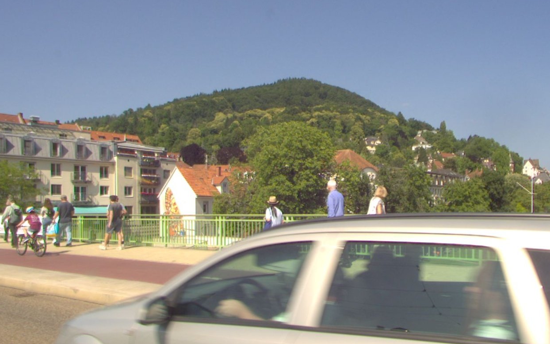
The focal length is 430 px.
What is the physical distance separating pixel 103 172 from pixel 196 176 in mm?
16148

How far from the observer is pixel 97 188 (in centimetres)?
6340

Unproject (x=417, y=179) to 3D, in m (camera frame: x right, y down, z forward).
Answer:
(21.26, 1.07, 63.25)

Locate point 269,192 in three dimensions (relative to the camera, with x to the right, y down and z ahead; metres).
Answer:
(-0.37, 1.62, 35.13)

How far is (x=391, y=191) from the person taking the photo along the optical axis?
184 feet

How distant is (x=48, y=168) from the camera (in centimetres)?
5939

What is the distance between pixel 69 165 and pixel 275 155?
3647 cm

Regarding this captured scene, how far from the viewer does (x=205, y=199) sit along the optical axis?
60231 millimetres

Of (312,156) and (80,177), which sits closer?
(312,156)

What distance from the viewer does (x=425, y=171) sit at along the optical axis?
64.2 m

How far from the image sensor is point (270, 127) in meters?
43.3

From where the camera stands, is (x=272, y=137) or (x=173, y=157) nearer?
(x=272, y=137)

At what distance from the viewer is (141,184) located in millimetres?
67736

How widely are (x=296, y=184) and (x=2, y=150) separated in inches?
1589

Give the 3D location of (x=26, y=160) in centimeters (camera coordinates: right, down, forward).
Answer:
(-3118, -125, 5773)

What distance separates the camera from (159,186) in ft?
231

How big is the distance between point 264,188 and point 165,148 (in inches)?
1630

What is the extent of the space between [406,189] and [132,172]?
41.2 m

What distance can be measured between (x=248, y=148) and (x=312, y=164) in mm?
8698

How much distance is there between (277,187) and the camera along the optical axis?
113ft

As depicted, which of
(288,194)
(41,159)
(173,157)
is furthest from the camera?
(173,157)

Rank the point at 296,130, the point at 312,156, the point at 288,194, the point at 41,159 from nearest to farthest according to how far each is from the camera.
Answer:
the point at 288,194, the point at 296,130, the point at 312,156, the point at 41,159
